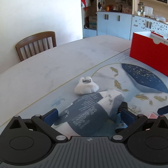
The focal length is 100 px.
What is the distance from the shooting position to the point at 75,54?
401 mm

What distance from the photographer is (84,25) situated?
270.2 cm

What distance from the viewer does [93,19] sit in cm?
231.5

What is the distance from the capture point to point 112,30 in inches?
82.02

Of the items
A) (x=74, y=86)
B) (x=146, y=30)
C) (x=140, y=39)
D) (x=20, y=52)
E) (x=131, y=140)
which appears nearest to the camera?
(x=131, y=140)

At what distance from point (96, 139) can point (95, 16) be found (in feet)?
9.54

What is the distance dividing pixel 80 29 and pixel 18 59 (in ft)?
3.02

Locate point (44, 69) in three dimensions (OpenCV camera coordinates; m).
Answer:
(-0.142, -0.053, 0.324)

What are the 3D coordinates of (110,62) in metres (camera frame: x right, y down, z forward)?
(0.094, -0.076, 0.332)

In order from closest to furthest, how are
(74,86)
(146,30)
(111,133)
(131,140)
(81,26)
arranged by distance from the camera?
1. (131,140)
2. (111,133)
3. (74,86)
4. (81,26)
5. (146,30)

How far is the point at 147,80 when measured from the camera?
0.25 meters

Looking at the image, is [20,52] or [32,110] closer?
[32,110]

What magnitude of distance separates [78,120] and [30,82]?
0.787 feet

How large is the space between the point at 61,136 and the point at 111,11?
2625mm

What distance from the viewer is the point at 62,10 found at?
2.964 feet

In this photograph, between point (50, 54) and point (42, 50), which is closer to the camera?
point (50, 54)

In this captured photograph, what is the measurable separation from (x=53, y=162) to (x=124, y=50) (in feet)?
1.60

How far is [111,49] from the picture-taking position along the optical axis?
1.423 ft

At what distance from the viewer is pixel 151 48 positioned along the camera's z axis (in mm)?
273

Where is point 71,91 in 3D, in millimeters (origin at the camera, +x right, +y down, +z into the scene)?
(-30, 18, 237)

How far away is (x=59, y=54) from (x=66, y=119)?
352 millimetres

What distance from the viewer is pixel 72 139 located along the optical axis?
0.06m

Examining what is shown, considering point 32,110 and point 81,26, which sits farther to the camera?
point 81,26
